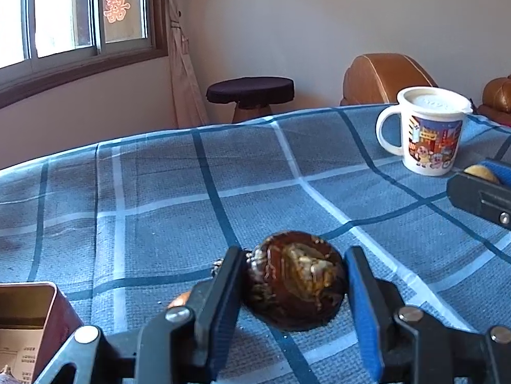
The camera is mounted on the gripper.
Does the dark brown wrinkled fruit near x=296, y=281 surpass 2 in in width? Answer in JSON. -> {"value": false}
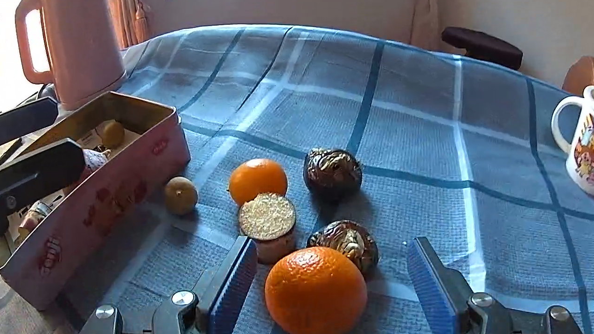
Does the dark wrinkled fruit near x=333, y=174 surpass 2.4 in in width? Answer in JSON. -> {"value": false}
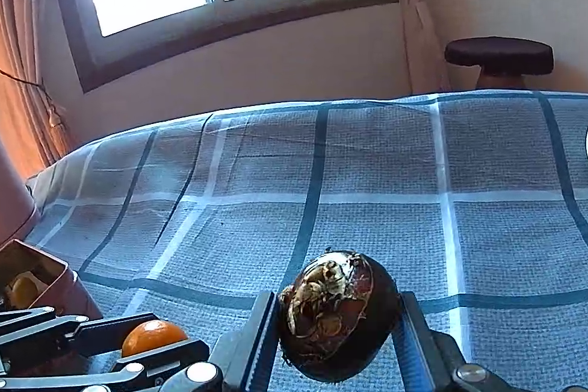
Does the dark round fruit near x=340, y=308 surpass 0.8 in in width? Answer in JSON. -> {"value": true}
